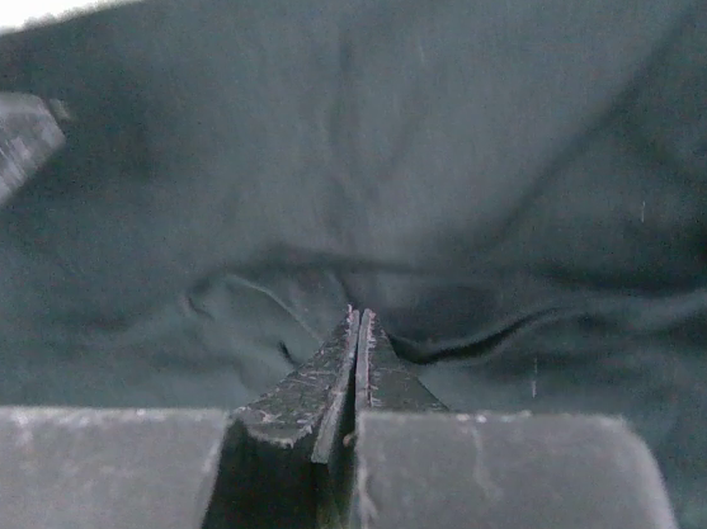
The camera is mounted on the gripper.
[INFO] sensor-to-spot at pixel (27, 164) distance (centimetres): 15.9
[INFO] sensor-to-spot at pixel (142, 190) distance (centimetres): 21.2
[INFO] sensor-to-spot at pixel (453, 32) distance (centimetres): 16.1
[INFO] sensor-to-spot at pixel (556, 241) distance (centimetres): 17.4
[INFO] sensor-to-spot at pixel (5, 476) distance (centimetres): 3.3
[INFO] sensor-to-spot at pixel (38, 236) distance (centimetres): 23.5
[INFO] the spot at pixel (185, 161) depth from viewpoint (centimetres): 20.2
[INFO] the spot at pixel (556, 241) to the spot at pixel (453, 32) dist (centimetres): 8.0
